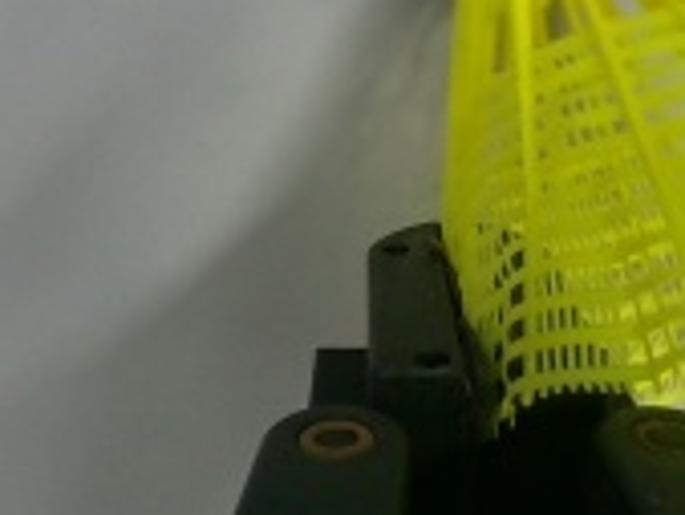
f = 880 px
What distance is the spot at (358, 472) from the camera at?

The depth is 70 millimetres.

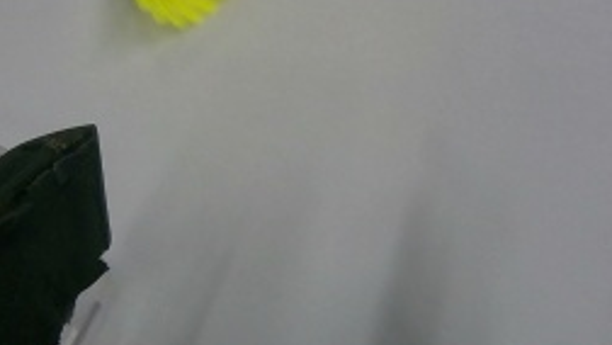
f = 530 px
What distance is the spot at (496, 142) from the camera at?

The depth is 228 millimetres.

